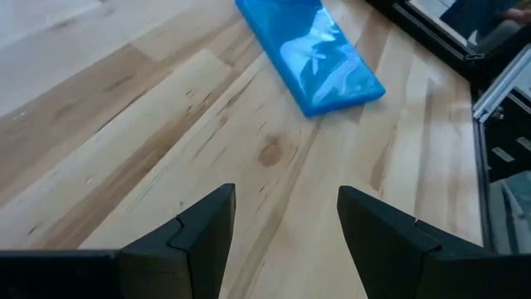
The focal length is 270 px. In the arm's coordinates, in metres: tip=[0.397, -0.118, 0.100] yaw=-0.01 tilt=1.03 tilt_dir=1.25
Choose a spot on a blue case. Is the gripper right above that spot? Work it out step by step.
Blue case: at (333, 83)
Going straight down, the gripper lands at: (219, 252)
Error right in the picture ≈ 0.103 m
Error up in the picture ≈ 0.191 m
Picture right, in the arm's axes = (cos(yaw), sin(yaw)) = (cos(-0.01), sin(-0.01)) = (1.000, -0.010)
Picture up, in the arm's axes = (-sin(yaw), cos(yaw)) = (0.010, 1.000)
Move = error right × picture right + error up × picture up = 0.103 × (1.000, -0.010) + 0.191 × (0.010, 1.000) = (0.105, 0.190) m
New position = tip + move = (0.397, -0.118) + (0.105, 0.190) = (0.502, 0.072) m
Distance to move = √(0.105² + 0.190²) = 0.217 m
Lined up (within 0.02 m)? 0.217 ≥ 0.02, so no
